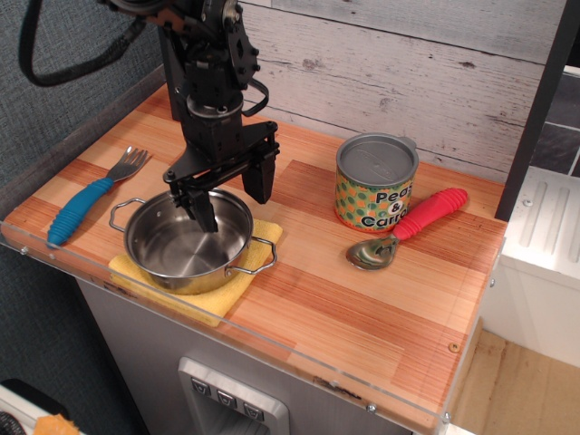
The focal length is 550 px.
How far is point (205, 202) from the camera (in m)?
0.422
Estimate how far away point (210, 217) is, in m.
0.436
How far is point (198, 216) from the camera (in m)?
0.427
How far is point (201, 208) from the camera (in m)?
0.423
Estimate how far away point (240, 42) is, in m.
0.363
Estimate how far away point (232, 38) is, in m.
0.344
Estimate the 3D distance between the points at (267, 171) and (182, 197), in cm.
7.5
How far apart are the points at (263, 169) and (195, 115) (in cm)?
8.3
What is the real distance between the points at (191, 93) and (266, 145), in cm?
8.6
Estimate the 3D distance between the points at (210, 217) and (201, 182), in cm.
3.0
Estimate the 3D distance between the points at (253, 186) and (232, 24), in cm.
16.3
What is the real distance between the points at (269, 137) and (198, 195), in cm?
7.9
